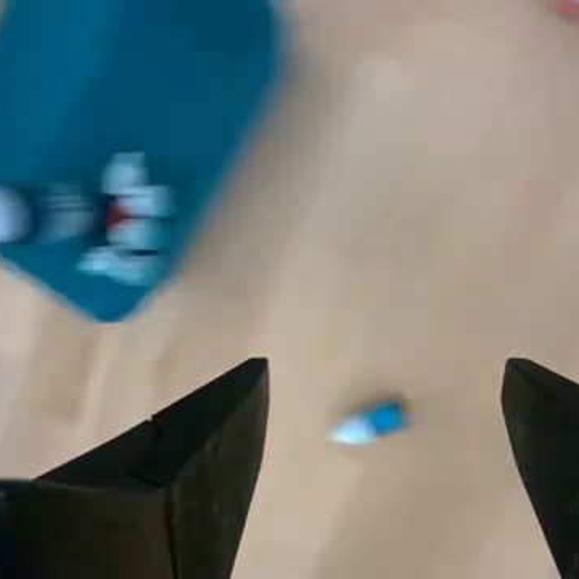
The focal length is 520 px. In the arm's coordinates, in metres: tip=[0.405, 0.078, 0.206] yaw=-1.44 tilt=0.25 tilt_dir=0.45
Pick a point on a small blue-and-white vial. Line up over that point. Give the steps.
Small blue-and-white vial: pixel (370, 422)
Spot straight below the gripper: (376, 288)
Offset right in the image ≈ -0.003 m
Offset up in the image ≈ -0.080 m
Image right, in the arm's axes = (cos(yaw), sin(yaw)) = (cos(-1.44), sin(-1.44)) = (0.130, -0.991)
Image up, in the arm's axes = (-sin(yaw), cos(yaw)) = (0.991, 0.130)
Move = offset right × image right + offset up × image up = -0.003 × (0.130, -0.991) + (-0.080) × (0.991, 0.130) = (-0.080, -0.007) m
New position = tip + move = (0.405, 0.078) + (-0.080, -0.007) = (0.325, 0.071) m
Distance to move = √((-0.080)² + (-0.007)²) = 0.080 m
Lined up already (within 0.02 m)? 0.080 ≥ 0.02, so no
